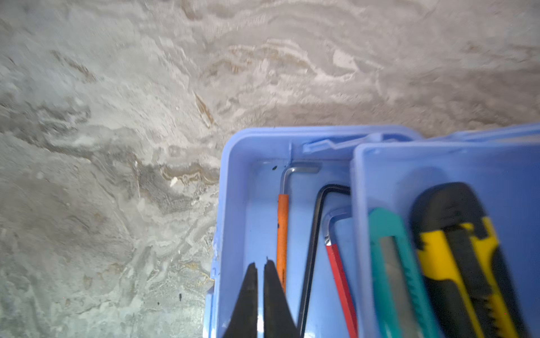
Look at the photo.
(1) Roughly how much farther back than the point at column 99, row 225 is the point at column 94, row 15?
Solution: around 7.7 cm
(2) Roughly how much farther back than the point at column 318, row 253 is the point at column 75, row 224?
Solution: around 5.8 cm
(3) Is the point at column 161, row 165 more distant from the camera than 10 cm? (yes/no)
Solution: yes
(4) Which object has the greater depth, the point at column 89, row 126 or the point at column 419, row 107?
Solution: the point at column 89, row 126
